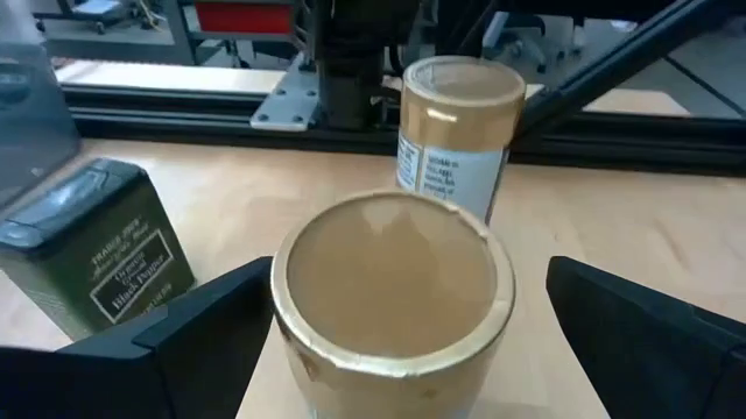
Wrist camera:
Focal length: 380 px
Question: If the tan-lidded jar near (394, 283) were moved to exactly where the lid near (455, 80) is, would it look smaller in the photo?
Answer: Yes.

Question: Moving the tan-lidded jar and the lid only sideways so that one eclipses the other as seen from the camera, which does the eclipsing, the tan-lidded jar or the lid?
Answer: The tan-lidded jar.

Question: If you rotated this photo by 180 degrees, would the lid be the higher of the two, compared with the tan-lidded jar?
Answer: No.

